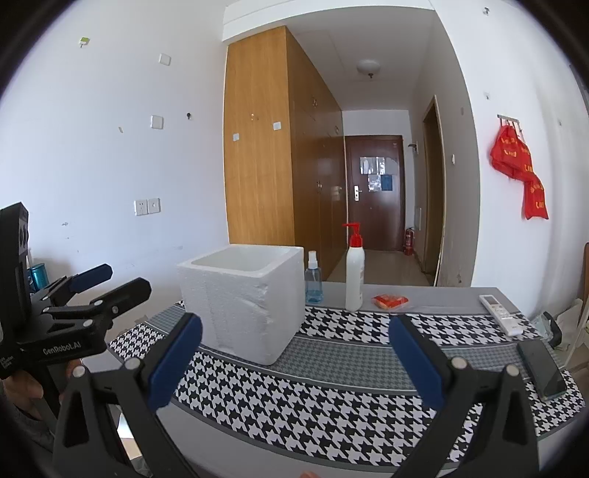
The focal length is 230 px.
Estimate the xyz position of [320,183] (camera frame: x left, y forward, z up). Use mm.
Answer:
(-264, 2222, 681)

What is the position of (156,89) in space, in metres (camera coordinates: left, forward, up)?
(0.863, 0.935, 1.001)

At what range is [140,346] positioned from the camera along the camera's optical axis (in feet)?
1.16

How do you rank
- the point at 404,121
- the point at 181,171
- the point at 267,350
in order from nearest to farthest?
the point at 267,350 → the point at 181,171 → the point at 404,121

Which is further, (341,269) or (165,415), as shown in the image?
(341,269)

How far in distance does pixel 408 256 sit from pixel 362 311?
3343 mm

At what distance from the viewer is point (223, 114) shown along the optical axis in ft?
5.16

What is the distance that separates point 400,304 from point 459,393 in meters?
0.47

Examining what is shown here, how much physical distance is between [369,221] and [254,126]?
2.83 meters

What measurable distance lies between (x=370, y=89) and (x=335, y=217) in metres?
2.01

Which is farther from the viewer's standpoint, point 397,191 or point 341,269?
point 397,191

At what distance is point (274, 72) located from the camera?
1.34 metres

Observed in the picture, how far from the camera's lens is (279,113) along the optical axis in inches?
56.07

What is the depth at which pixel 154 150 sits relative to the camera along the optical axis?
1058mm

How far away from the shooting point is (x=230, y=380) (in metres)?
0.30

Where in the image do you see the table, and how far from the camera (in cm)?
[331,412], 23.4 cm

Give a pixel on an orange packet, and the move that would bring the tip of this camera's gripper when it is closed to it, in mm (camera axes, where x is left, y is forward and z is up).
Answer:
[390,300], offset (-221, 352, -82)

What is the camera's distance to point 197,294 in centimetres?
34.4

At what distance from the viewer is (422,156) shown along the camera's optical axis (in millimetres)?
2511
